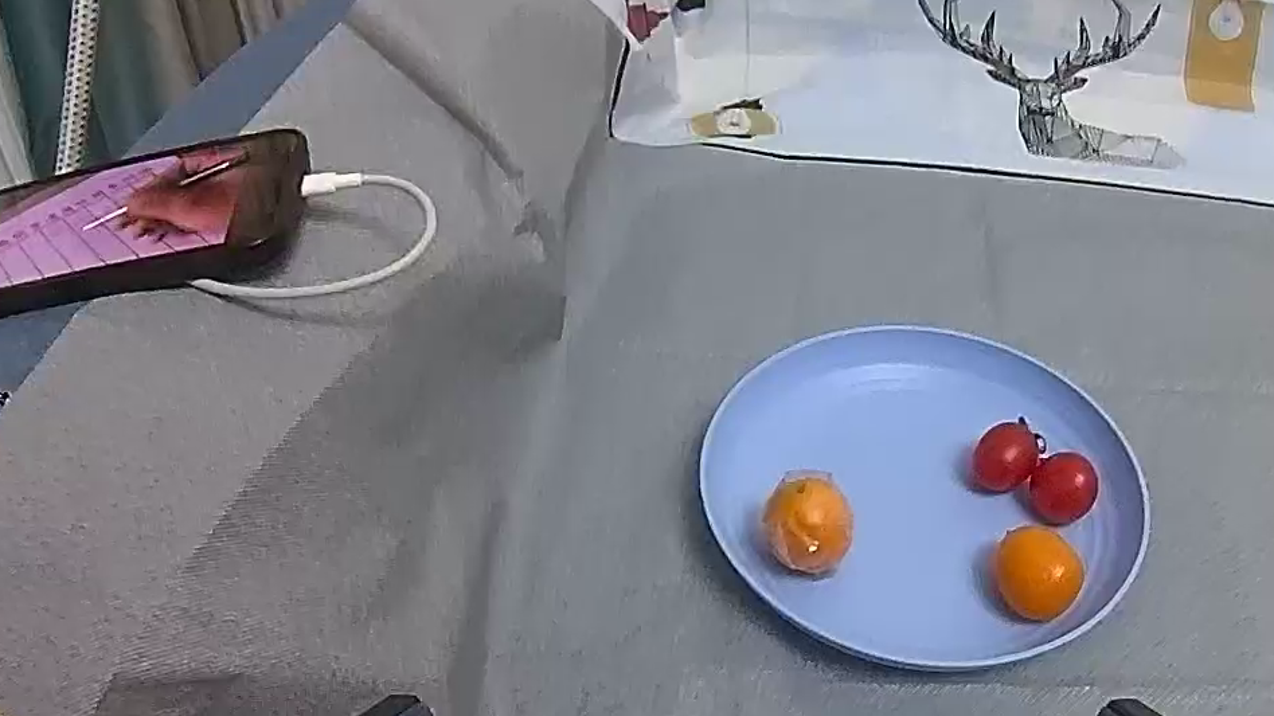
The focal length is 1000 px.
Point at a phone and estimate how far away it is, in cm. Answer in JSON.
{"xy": [122, 226], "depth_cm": 29.6}
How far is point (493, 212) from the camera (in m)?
0.419
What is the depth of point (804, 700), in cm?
37.0
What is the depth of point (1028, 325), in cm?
53.3
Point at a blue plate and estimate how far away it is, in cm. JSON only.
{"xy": [882, 400], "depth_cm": 47.5}
